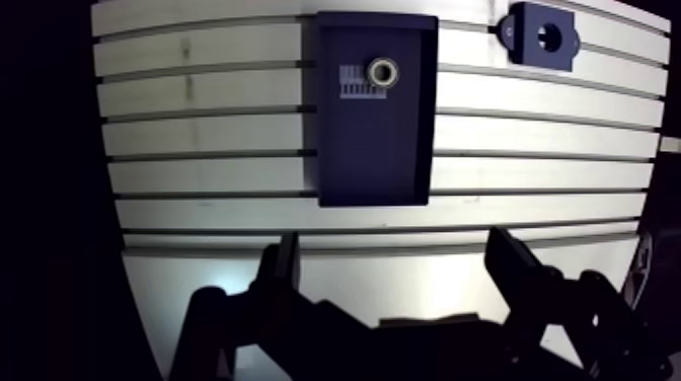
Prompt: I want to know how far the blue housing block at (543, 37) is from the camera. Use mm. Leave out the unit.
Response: 389

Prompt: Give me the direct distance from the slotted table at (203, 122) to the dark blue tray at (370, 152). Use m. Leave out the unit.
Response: 0.193

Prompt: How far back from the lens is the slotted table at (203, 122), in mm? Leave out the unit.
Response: 423

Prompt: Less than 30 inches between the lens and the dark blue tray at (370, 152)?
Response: yes

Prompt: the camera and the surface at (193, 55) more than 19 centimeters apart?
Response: yes

